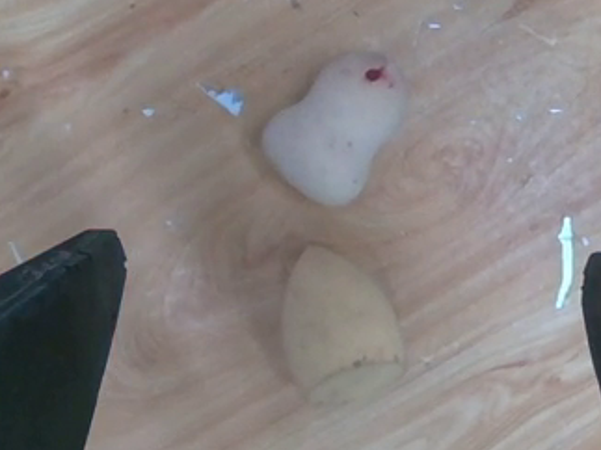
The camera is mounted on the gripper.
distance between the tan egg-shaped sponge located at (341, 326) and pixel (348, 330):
0.003 m
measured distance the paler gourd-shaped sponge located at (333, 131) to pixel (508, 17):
0.085 m
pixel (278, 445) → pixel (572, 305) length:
0.119 m
